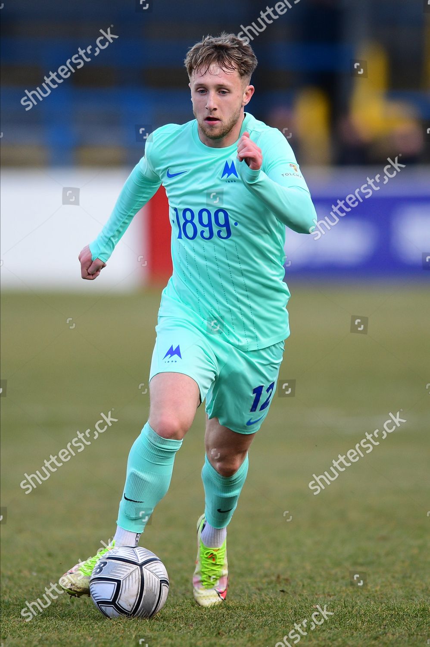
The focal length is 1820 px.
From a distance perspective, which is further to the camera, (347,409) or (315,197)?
(315,197)

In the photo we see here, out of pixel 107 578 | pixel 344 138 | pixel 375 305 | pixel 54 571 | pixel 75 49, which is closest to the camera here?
pixel 107 578

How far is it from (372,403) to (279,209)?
34.5 feet

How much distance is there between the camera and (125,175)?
33375 mm

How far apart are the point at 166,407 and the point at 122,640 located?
1018 mm

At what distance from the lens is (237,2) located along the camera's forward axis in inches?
1818

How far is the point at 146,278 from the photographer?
112ft

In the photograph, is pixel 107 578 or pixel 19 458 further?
pixel 19 458

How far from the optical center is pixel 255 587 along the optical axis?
8305mm

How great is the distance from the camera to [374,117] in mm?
37906

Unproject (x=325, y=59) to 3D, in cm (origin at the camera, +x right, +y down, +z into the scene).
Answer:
(247, -591, 4084)

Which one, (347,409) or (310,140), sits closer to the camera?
(347,409)

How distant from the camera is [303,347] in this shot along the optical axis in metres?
22.3

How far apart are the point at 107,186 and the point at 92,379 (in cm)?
1358

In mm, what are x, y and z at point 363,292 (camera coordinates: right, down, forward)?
(2507, -528, 30750)

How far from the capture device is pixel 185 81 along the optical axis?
4378 cm

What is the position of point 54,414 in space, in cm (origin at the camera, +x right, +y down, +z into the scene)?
(-147, 83, 1667)

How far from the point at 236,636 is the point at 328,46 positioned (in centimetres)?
3602

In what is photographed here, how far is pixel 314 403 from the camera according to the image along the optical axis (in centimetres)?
1756

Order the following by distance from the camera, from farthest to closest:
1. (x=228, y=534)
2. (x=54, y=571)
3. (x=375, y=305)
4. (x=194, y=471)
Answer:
1. (x=375, y=305)
2. (x=194, y=471)
3. (x=228, y=534)
4. (x=54, y=571)

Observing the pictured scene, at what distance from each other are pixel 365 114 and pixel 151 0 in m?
7.17

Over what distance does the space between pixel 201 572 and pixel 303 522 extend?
3.00 meters

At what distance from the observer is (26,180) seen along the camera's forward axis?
32.9m
